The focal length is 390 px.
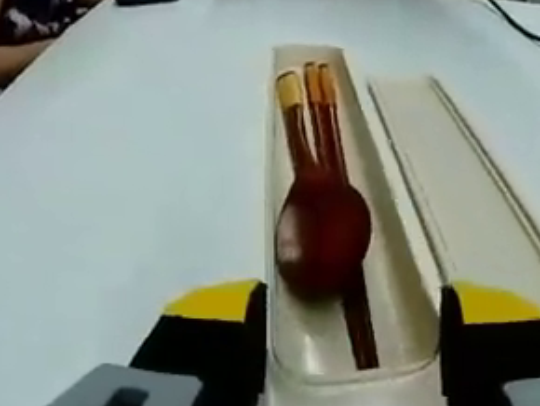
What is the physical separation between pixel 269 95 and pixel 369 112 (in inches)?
2.79

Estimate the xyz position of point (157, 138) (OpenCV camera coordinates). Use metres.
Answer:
(-0.069, -0.036, 0.229)

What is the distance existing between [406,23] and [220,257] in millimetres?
368

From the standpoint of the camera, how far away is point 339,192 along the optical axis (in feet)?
0.499

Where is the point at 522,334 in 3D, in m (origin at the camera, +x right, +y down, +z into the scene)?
(0.057, 0.035, 0.077)

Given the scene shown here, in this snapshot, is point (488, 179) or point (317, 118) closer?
point (488, 179)

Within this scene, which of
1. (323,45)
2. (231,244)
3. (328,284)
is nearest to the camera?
(328,284)

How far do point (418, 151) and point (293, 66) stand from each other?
138 mm

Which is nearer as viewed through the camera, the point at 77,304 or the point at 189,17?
the point at 77,304

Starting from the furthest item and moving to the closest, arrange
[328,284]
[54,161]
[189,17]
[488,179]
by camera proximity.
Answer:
[189,17] → [54,161] → [488,179] → [328,284]

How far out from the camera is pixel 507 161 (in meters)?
0.203

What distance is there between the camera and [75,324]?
0.455ft

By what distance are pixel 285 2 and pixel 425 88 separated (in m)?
0.269

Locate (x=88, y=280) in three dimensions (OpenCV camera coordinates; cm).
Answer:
(-7.8, 3.6, 15.4)

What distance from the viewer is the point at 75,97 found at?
0.888ft

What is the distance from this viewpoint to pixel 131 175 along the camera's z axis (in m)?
0.204

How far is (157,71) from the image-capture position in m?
0.299

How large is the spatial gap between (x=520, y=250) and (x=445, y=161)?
2.84 inches

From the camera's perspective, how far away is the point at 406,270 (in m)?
0.154

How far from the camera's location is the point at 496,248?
0.156 m

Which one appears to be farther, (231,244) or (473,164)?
(473,164)

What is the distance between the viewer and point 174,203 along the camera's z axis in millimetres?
189

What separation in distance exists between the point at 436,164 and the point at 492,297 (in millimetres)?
125
